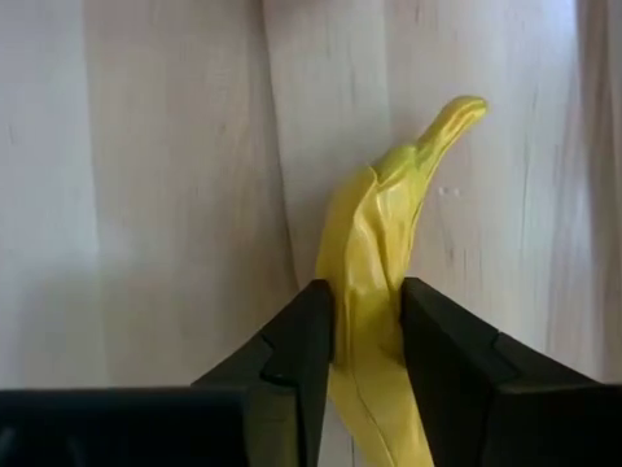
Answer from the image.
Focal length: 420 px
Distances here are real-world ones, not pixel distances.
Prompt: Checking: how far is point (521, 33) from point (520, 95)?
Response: ~0.022 m

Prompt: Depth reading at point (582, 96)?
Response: It's about 0.146 m away.

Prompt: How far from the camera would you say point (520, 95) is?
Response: It's roughly 0.141 m from the lens.

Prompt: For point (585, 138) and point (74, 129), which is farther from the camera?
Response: The farther one is point (585, 138).

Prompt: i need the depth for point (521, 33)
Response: It's 0.141 m away.

